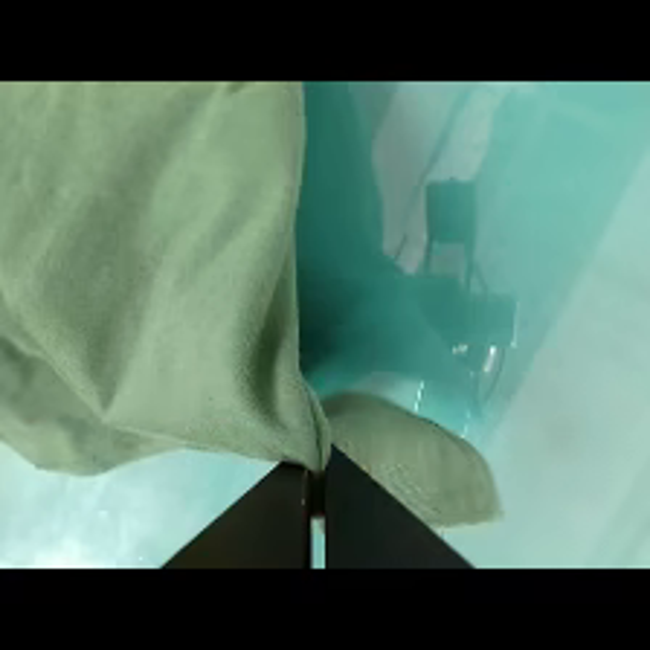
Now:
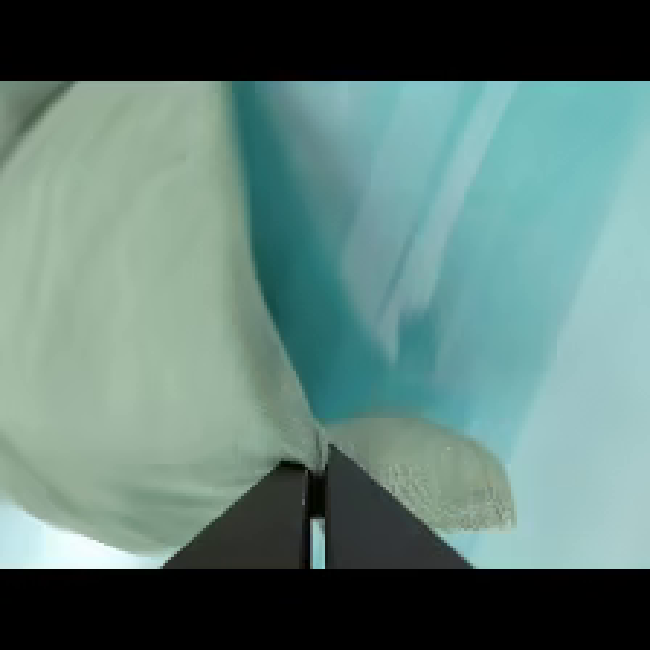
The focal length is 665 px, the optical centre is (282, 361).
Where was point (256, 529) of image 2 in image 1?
on the gripper
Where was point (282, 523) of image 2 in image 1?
on the gripper
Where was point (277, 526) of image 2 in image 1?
on the gripper
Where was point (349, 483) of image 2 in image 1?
on the gripper
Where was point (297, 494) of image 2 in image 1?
on the gripper
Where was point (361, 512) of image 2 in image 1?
on the gripper
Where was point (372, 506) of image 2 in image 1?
on the gripper
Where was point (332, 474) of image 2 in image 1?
on the gripper
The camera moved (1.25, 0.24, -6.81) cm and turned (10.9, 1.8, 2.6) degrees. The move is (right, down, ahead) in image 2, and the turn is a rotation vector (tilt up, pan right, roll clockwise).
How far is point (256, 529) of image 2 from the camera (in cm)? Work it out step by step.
Same point in image 1: it moves with the camera, so can't triangulate
Depth by eye ≈ 11.8 cm
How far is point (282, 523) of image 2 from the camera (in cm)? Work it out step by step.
Same point in image 1: it moves with the camera, so can't triangulate
Depth by eye ≈ 12.1 cm
